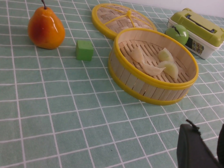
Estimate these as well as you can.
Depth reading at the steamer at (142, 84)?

About 44.7 centimetres.

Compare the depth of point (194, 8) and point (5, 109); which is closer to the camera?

Point (5, 109).

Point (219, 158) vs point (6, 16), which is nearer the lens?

Point (219, 158).

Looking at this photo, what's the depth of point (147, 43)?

About 59.7 centimetres.

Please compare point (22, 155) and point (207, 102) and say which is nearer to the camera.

Point (22, 155).

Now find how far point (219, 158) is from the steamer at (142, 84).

About 34.2 centimetres.

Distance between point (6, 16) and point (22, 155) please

About 38.1 centimetres.

